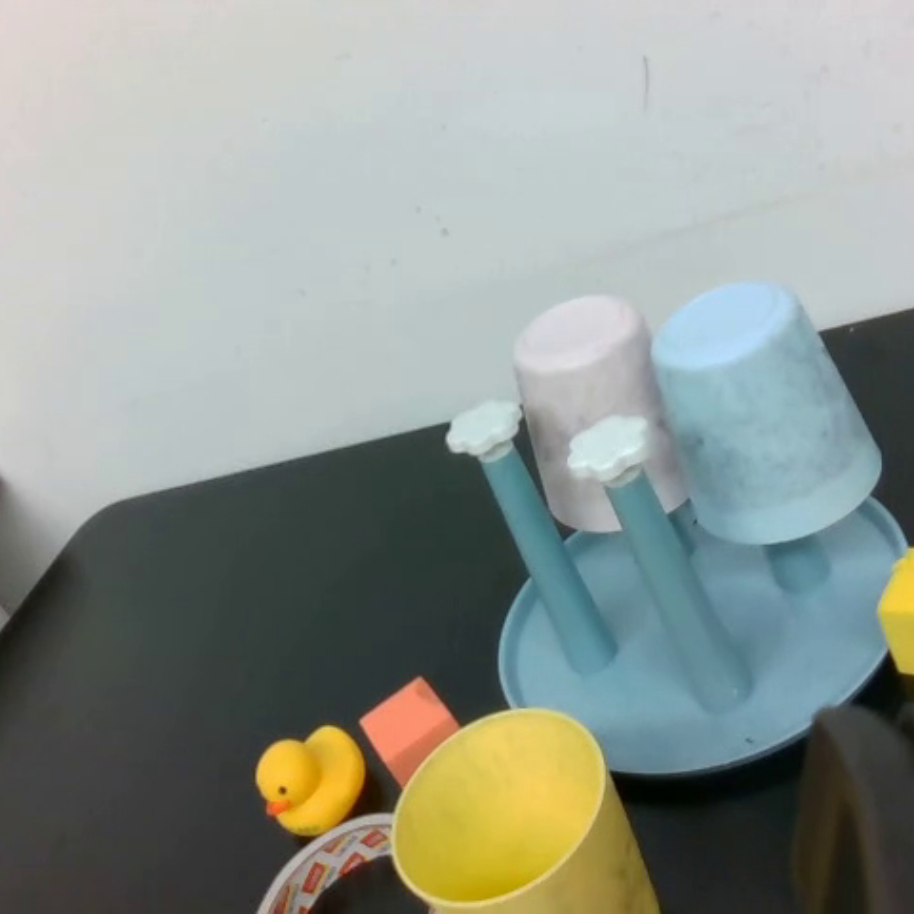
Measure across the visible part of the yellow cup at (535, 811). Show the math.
Actual size ≈ 6.7 cm
Opposite edges: (397, 811), (623, 811)
Size in pixels = 623 - 397 = 226 px
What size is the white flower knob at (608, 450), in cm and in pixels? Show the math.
Actual size ≈ 2.7 cm
Opposite edges: (572, 471), (648, 427)
Size in pixels = √((648 - 572)² + (471 - 427)²) = 88 px
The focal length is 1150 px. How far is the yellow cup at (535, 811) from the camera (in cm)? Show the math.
Depth = focal length · actual size / size in pixels = 1150 · 6.7 / 226 = 34.1 cm
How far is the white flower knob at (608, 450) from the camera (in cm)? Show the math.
Depth = focal length · actual size / size in pixels = 1150 · 2.7 / 88 = 35.3 cm
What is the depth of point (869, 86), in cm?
51.2
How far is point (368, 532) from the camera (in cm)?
64.5
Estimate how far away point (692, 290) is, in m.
0.604
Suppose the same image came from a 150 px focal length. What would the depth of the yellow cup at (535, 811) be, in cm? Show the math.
Depth = focal length · actual size / size in pixels = 150 · 6.7 / 226 = 4.4 cm
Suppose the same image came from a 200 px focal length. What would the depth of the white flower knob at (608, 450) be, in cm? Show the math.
Depth = focal length · actual size / size in pixels = 200 · 2.7 / 88 = 6.1 cm
